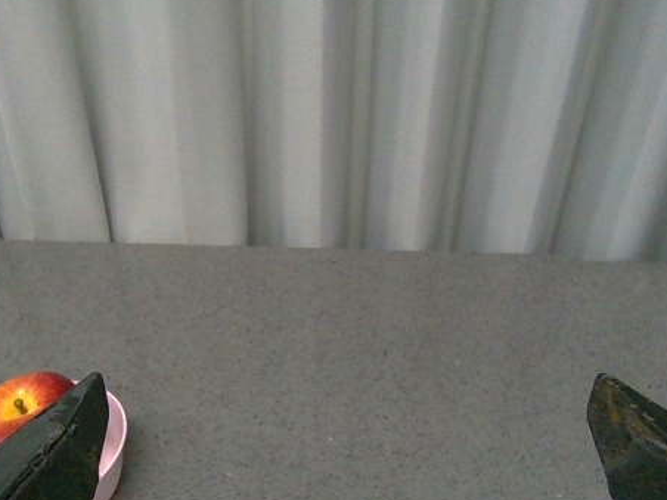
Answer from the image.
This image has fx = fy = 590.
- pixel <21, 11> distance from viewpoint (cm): 56.7
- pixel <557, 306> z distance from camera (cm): 63.5
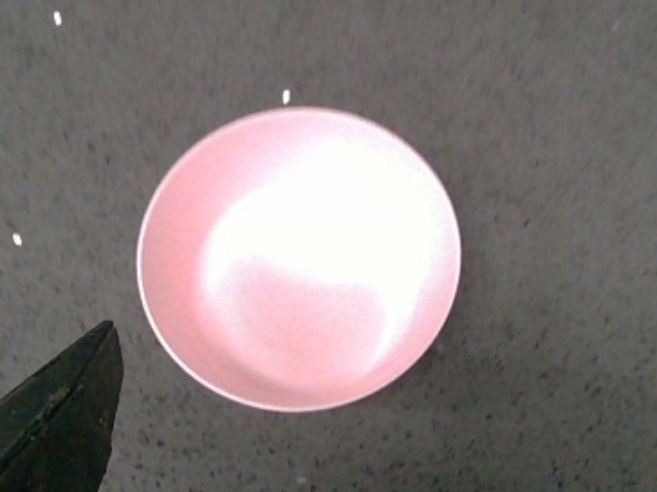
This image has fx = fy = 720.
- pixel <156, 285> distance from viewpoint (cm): 27.5
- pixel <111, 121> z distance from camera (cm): 34.2
